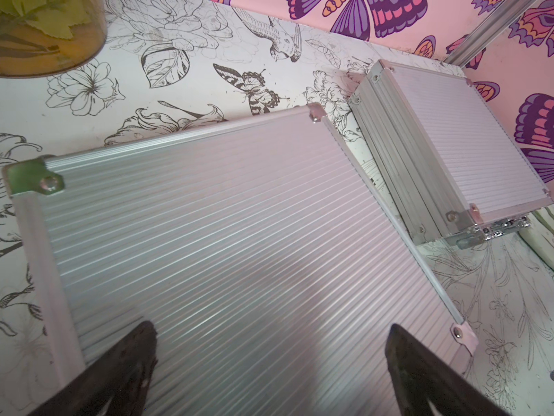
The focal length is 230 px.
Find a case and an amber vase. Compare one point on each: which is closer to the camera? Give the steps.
Case: at (466, 185), depth ≈ 23.7 cm
Amber vase: at (10, 38), depth ≈ 17.1 cm
Compare the depths: 17.1 < 23.7
Answer: amber vase
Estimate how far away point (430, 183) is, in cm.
24.6
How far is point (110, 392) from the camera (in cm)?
6.8
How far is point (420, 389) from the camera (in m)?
0.08
